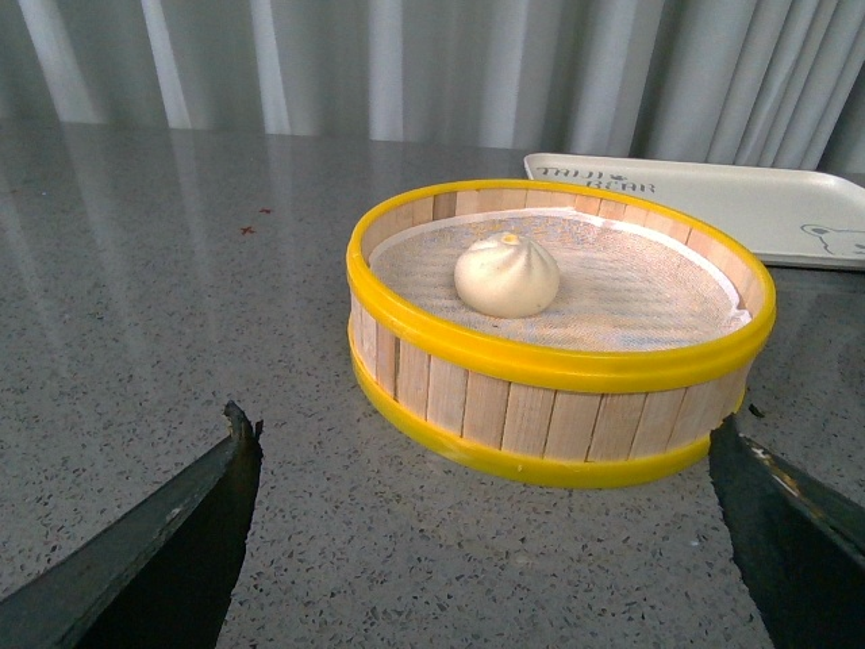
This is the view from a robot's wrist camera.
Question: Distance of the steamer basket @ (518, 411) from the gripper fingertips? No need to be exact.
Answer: 12cm

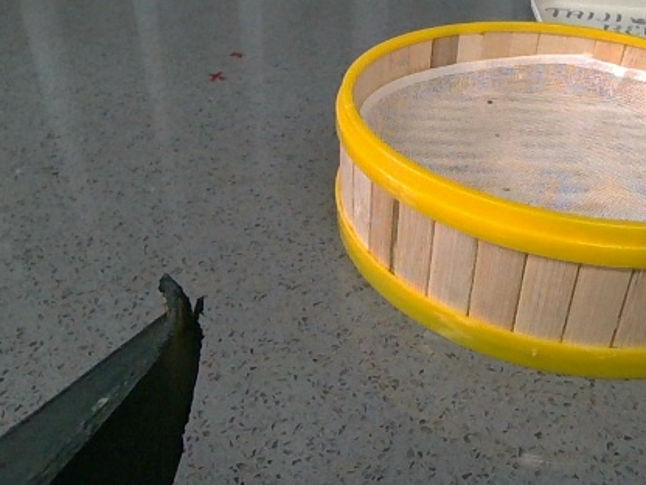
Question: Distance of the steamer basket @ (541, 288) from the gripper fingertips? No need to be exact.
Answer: 12cm

